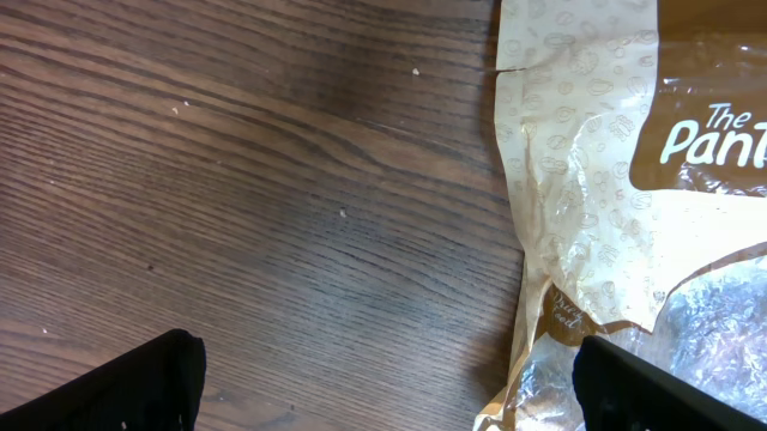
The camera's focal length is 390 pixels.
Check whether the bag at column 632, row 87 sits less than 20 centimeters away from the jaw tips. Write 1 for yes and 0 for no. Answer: 1
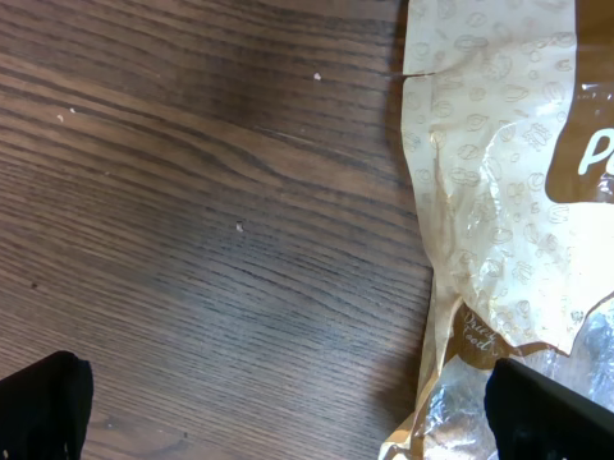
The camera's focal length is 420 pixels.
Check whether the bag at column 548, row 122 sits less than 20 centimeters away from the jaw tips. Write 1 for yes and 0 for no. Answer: 1
